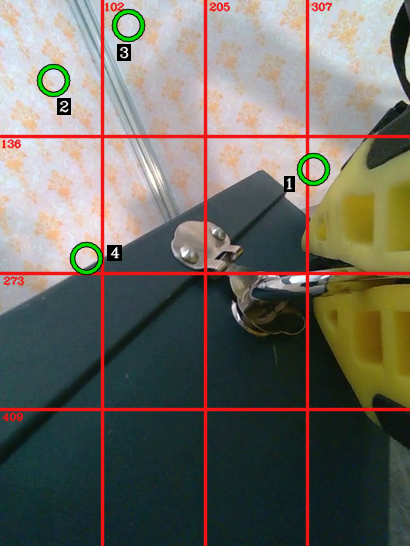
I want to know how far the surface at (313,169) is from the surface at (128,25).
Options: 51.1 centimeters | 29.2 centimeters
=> 51.1 centimeters
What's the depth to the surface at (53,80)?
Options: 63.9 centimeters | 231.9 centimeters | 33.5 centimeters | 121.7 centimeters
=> 63.9 centimeters
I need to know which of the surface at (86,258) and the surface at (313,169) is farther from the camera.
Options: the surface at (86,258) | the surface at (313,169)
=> the surface at (313,169)
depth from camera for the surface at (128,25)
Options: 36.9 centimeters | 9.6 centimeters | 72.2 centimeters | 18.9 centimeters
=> 72.2 centimeters
